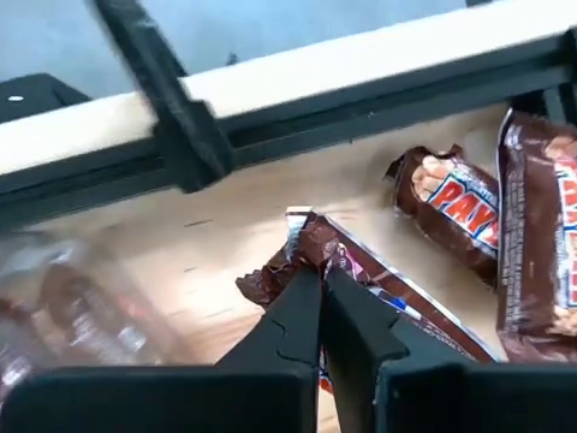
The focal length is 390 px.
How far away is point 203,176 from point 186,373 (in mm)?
112

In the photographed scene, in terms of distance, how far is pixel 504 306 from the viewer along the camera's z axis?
147 millimetres

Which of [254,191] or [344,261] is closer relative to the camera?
[344,261]

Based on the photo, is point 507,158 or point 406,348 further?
point 507,158

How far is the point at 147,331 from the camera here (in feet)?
0.55

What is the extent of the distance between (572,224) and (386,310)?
102mm

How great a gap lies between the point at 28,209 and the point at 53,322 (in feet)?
0.15

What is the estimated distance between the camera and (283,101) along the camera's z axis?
14.6cm

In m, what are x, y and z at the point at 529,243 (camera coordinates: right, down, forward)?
(0.088, 0.010, 0.142)

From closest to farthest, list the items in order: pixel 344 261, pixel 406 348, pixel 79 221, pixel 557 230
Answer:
pixel 406 348 → pixel 344 261 → pixel 557 230 → pixel 79 221

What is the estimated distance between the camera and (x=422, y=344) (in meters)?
0.06

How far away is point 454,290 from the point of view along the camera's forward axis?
0.18 metres

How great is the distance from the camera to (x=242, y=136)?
147mm

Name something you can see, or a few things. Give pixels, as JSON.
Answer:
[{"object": "maroon candy bar", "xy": [400, 300]}]

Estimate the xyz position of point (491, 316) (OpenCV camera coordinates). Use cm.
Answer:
(9.2, 4.6, 17.7)

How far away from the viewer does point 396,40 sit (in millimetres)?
156

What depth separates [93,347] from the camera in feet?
0.52

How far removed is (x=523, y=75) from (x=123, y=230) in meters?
0.18
